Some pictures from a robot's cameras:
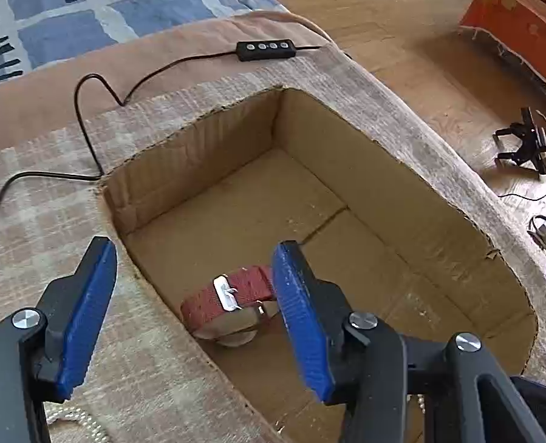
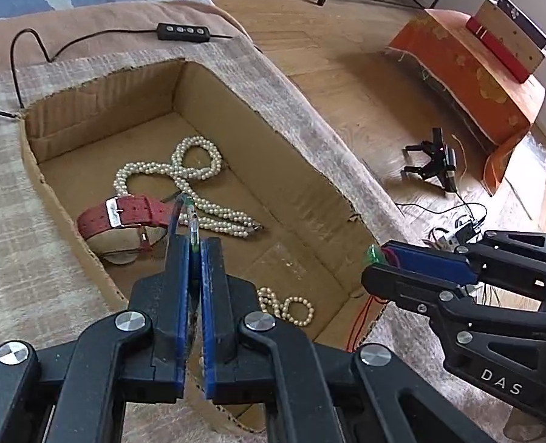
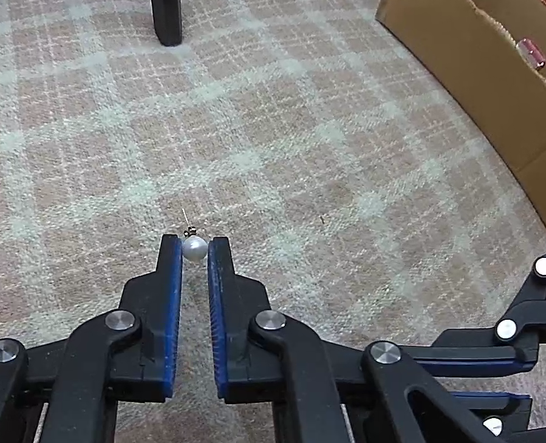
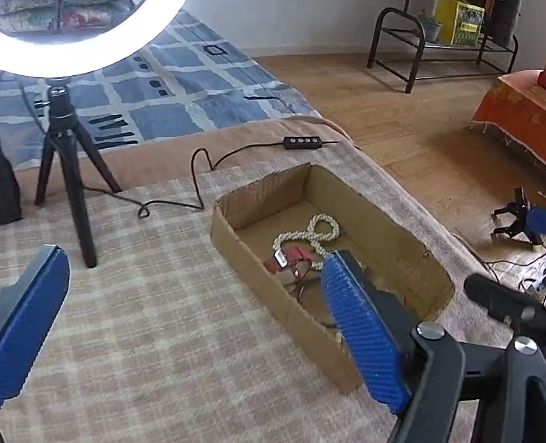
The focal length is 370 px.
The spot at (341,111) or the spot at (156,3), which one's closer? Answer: The nearer one is the spot at (156,3).
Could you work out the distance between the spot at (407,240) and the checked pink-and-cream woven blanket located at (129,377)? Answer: Around 33.2 cm.
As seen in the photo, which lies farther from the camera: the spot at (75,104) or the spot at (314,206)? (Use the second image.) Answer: The spot at (314,206), I'd say.
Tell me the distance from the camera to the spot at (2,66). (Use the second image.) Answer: Close to 26.9 cm.
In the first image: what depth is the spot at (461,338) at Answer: It's about 7.9 cm away.
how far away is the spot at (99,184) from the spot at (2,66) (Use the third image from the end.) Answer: Looks like 17.3 cm.
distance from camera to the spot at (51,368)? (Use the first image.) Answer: Roughly 6.3 cm.
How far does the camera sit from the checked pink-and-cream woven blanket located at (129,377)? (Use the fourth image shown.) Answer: I'd estimate 30.9 cm.
